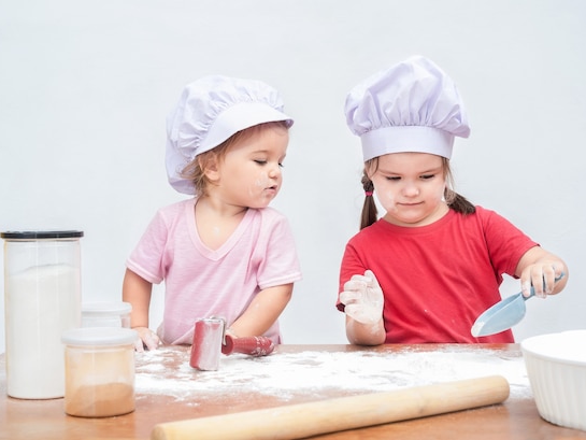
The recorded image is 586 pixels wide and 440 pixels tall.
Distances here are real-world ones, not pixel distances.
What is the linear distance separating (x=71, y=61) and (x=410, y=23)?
3.56ft

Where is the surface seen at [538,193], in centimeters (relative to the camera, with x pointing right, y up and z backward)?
(77, 8, -228)

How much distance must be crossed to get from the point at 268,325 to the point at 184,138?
1.30 ft

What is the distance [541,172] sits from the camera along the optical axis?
2267 millimetres

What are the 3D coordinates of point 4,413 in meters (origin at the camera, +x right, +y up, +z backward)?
(-0.30, -0.20, -0.76)

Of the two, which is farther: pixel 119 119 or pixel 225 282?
pixel 119 119

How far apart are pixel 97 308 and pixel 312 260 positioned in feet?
4.49

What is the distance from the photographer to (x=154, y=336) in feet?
4.05

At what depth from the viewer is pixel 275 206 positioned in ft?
7.68

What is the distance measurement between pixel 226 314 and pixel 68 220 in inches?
42.6

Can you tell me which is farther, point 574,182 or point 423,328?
point 574,182

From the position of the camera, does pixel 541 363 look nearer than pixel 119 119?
Yes

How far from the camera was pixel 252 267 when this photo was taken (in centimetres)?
141

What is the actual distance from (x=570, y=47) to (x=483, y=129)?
362 mm

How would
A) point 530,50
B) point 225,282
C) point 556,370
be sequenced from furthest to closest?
point 530,50 > point 225,282 > point 556,370

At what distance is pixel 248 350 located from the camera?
1.06 m

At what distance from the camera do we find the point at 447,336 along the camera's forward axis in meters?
1.40

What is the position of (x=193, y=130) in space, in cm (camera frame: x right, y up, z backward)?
(-19, 17, -141)

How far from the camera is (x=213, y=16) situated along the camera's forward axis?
90.7 inches

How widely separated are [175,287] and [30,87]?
1203 millimetres

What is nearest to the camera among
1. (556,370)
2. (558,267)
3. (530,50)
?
(556,370)

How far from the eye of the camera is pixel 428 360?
3.37ft

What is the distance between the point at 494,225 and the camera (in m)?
1.45
